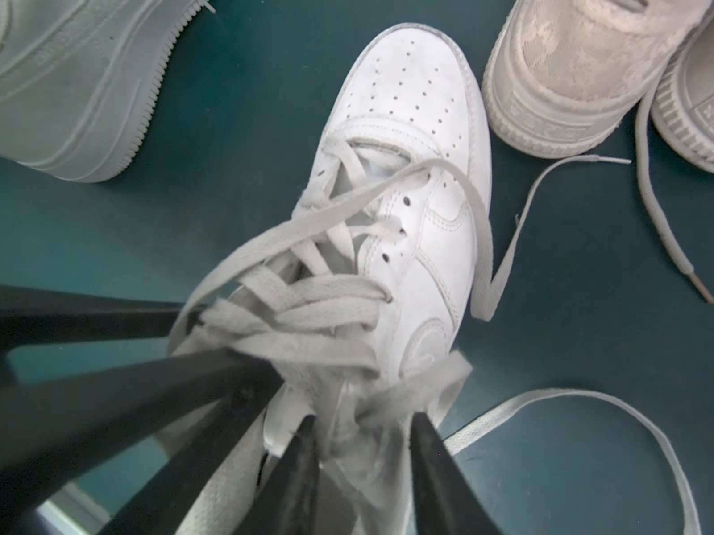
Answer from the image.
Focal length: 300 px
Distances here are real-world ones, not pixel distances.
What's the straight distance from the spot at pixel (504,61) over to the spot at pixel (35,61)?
Roughly 24.9cm.
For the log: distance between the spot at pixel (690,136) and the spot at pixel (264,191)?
Roughly 24.8cm.
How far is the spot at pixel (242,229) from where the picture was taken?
Roughly 21.0cm.
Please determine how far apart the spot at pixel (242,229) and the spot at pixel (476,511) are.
Roughly 19.5cm.
